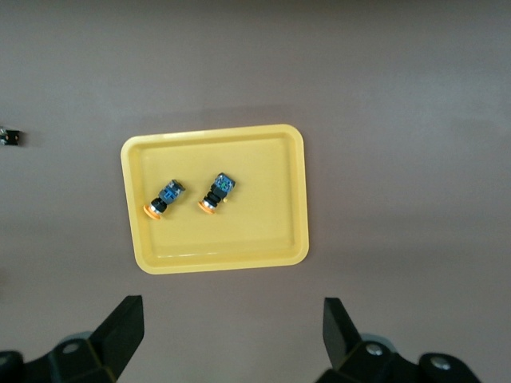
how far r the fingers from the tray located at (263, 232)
I'd put it at 44.8 cm.
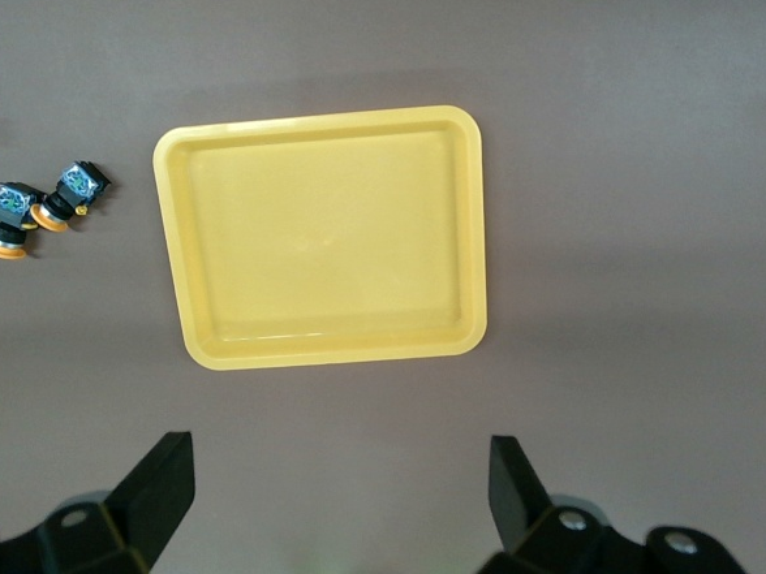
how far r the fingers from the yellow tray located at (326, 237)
I'd put it at 40.3 cm.
